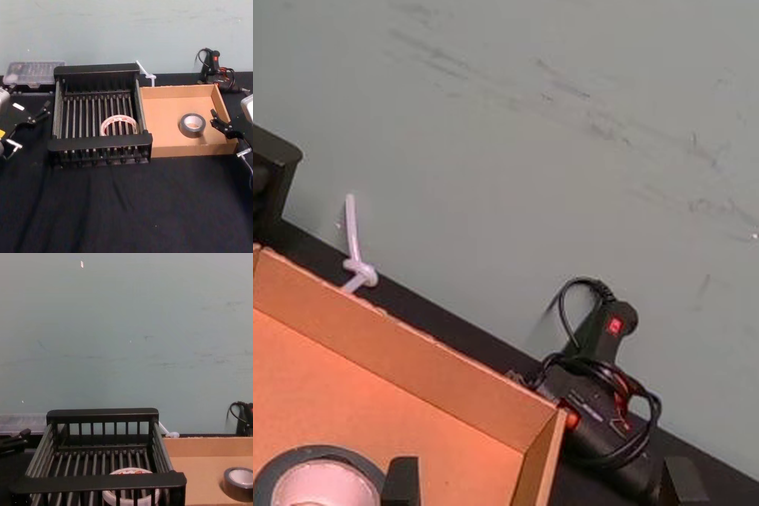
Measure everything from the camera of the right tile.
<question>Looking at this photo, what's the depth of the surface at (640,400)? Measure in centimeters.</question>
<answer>The depth is 42.3cm.</answer>
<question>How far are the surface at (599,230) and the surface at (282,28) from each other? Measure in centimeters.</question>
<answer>I get 25.1cm.</answer>
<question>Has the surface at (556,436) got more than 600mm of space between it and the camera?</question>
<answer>no</answer>
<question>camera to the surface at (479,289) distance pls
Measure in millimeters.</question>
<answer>436mm or so.</answer>
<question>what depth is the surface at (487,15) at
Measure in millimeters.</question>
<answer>About 376mm from the camera.</answer>
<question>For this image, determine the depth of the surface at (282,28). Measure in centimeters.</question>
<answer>Somewhere near 41.3cm.</answer>
